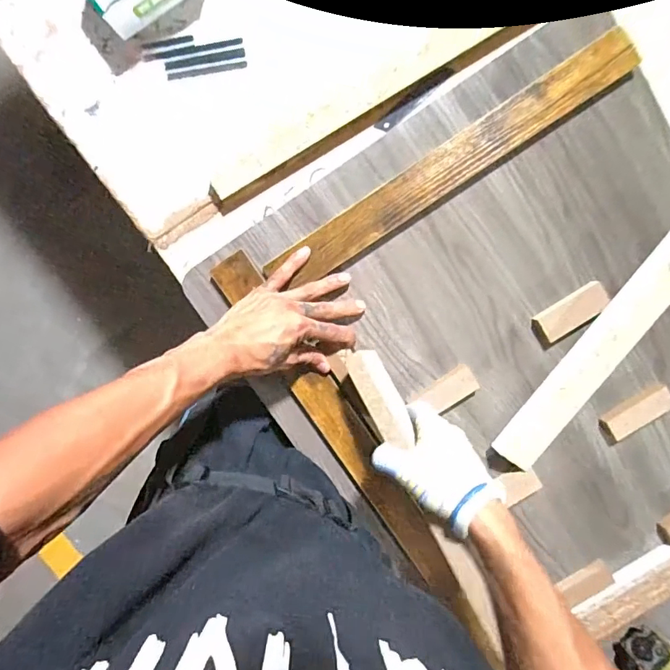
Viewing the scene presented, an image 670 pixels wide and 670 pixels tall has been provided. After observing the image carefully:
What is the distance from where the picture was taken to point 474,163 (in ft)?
1.598

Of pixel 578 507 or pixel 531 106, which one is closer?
pixel 531 106

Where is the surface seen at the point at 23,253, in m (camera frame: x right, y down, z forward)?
(-0.902, -0.237, 1.329)

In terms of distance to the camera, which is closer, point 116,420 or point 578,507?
point 116,420

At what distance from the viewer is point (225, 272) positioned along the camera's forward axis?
1.655ft

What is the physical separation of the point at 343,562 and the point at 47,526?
21.3 cm

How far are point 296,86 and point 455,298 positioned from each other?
288mm

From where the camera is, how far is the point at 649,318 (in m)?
0.510

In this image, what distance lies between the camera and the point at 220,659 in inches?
8.15

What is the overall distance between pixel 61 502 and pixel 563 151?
56.7cm

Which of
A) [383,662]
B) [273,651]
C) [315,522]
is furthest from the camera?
[315,522]

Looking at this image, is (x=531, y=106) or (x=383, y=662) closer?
(x=383, y=662)

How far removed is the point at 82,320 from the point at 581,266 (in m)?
1.289

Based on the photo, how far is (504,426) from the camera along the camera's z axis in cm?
54.6

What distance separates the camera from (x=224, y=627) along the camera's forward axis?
0.234 meters

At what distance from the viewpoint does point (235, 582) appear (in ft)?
0.920

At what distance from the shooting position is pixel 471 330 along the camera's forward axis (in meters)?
0.535

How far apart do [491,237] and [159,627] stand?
1.518 ft

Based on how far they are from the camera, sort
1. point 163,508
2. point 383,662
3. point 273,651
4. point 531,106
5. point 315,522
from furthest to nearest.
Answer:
point 531,106, point 315,522, point 163,508, point 383,662, point 273,651

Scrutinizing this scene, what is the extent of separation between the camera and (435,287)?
1.718 ft

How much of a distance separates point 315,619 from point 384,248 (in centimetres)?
37.3

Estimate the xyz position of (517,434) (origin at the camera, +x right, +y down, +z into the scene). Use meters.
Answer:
(0.212, 0.116, 0.533)

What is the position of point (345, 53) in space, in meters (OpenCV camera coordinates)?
(0.011, -0.296, 0.482)
